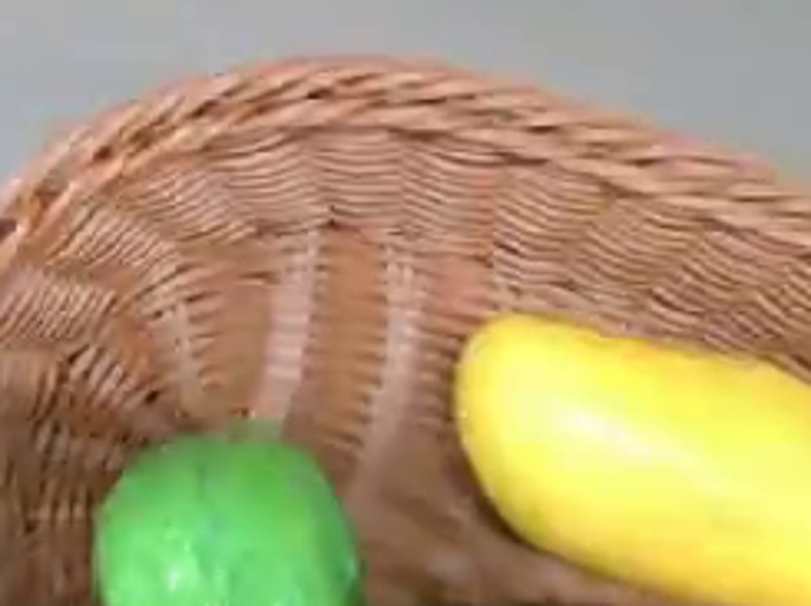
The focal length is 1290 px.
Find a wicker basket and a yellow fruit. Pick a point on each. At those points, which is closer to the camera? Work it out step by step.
Wicker basket: at (276, 243), depth ~ 35.8 cm
Yellow fruit: at (696, 475), depth ~ 30.4 cm
Depths: 30.4 < 35.8
Closer: yellow fruit
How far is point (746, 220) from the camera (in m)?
0.304
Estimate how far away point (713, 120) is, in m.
0.373
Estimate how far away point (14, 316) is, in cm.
32.8
